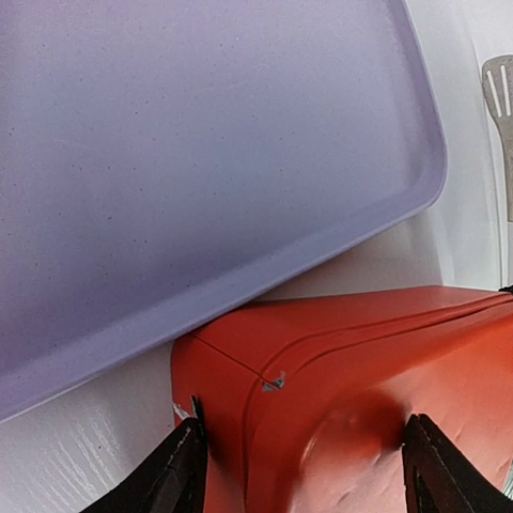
For alignment with the pale lilac tray seen at (179, 154), is a left correction of the hand required? True or false?
True
how far in front of the tool tip is the pale lilac tray seen at (179, 154), along the approach
In cm, please. Just the number.
5.9
Along the hand's up/down axis, how far is the pale lilac tray seen at (179, 154) from the gripper's pointing line? In cm, please. Just the number. Positive means down.
-6.7
